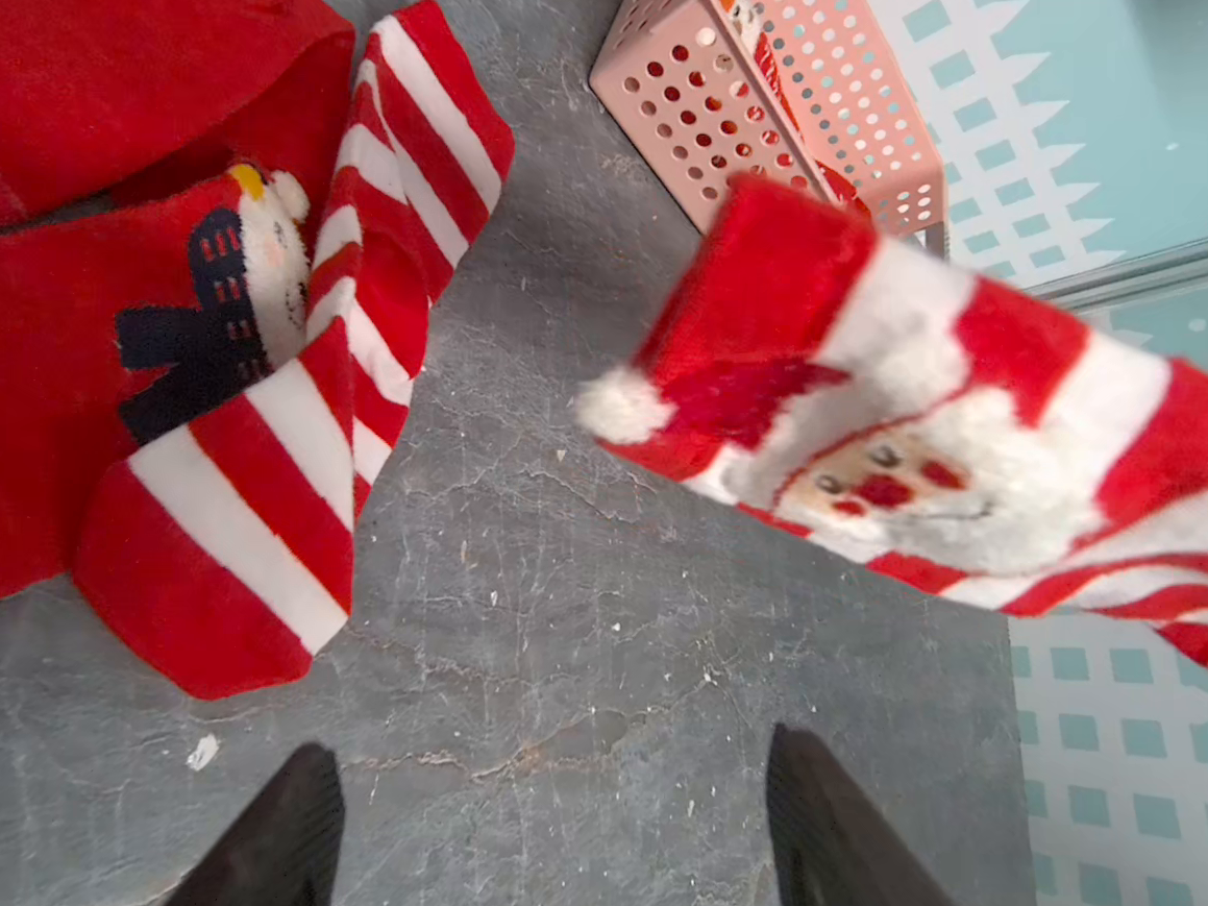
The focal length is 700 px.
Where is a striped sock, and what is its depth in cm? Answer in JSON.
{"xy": [275, 478], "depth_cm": 18.2}
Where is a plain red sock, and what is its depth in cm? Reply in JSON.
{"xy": [4, 21], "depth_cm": 17.2}
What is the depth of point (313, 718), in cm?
20.9
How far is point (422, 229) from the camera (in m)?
0.27
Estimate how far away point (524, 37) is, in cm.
34.4
